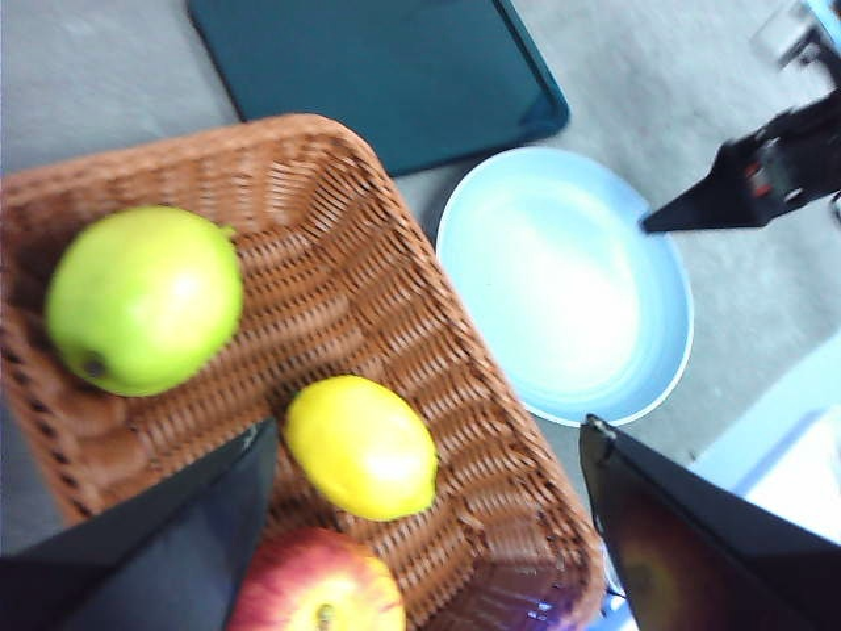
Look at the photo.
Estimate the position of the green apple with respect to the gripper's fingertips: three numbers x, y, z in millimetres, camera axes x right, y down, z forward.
(-111, -35, 100)

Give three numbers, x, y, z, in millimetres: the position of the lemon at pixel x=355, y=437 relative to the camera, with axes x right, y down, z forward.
(-34, 54, 267)

